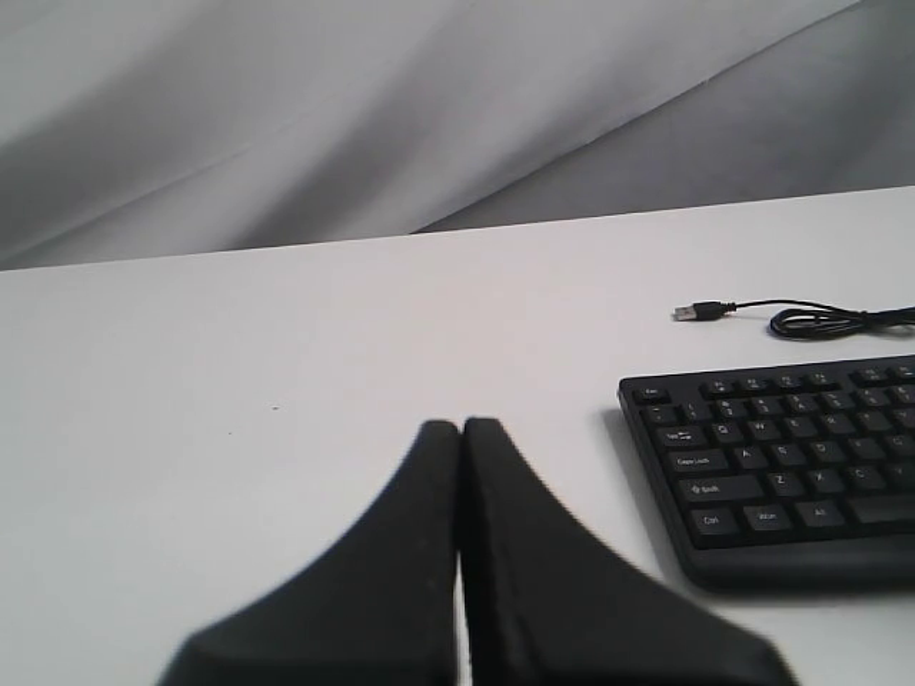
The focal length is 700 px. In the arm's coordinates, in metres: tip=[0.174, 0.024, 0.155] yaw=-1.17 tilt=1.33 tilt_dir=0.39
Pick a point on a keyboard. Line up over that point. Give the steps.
Keyboard: at (779, 468)
Spot straight below the gripper: below the image
Offset right in the image ≈ 0.170 m
Offset up in the image ≈ 0.171 m
Image right, in the arm's axes = (cos(yaw), sin(yaw)) = (cos(-1.17), sin(-1.17)) = (0.390, -0.921)
Image up, in the arm's axes = (-sin(yaw), cos(yaw)) = (0.921, 0.390)
Move = offset right · image right + offset up · image up = 0.170 · (0.390, -0.921) + 0.171 · (0.921, 0.390) = (0.224, -0.090) m
Target = tip + move = (0.174, 0.024) + (0.224, -0.090) = (0.398, -0.066) m
Length of the move = √(0.224² + (-0.090)²) = 0.241 m
Lined up to begin with (within 0.02 m)? 0.241 ≥ 0.02, so no
